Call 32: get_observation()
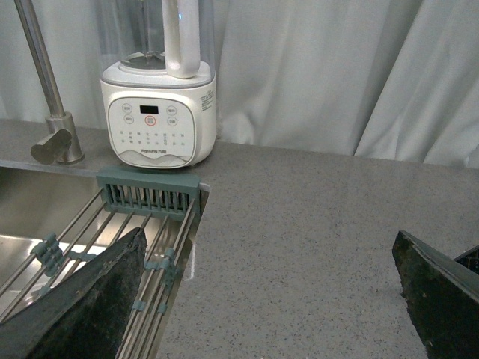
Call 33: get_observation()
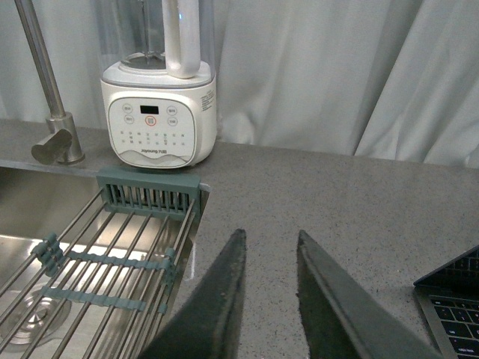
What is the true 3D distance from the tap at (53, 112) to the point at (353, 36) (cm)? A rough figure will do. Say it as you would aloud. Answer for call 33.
Fifty-five centimetres.
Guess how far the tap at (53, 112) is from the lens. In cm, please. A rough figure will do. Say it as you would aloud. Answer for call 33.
Fifty-two centimetres.
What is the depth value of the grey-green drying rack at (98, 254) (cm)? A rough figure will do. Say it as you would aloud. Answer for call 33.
Fifty centimetres.
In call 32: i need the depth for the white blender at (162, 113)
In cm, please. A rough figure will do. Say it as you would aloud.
Forty-nine centimetres.
